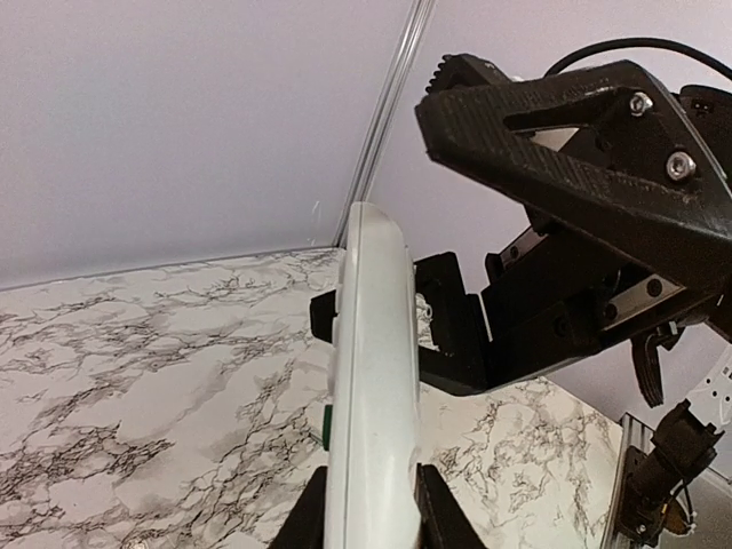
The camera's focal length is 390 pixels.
- Depth estimate for point x=383, y=464, please.
1) 0.068 m 2) 0.229 m 3) 0.037 m 4) 0.125 m
- 1) 0.068 m
- Point x=363, y=491 is less than 0.1 m from camera, true?
1) Yes 2) No
- 1) Yes
- Please give distance of point x=383, y=464 from point x=363, y=491.
- 0.007 m
- How far into the scene is point x=328, y=511, counting from the camera?
1) 0.036 m 2) 0.062 m
- 2) 0.062 m
- Depth comparison between point x=569, y=15 and point x=524, y=94: which is farther?
1) point x=524, y=94 2) point x=569, y=15
- 2) point x=569, y=15
- Along the viewing direction, how far away is point x=190, y=311?
1) 0.223 m 2) 0.104 m 3) 0.481 m
- 3) 0.481 m
